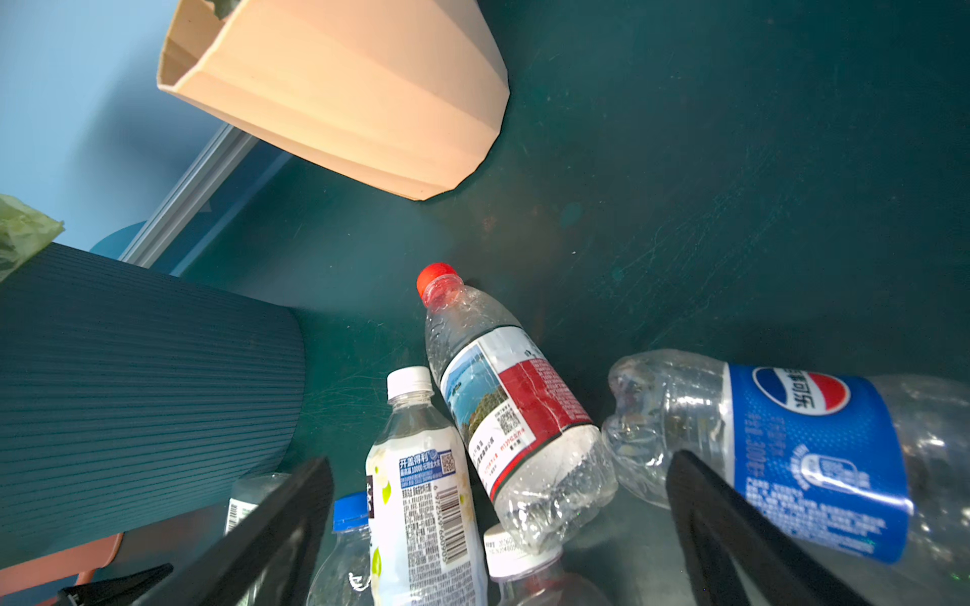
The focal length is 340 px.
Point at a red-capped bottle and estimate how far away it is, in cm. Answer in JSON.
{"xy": [530, 434], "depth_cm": 15.3}
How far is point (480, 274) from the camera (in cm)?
27.1
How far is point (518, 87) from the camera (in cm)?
29.7
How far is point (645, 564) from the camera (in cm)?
17.4
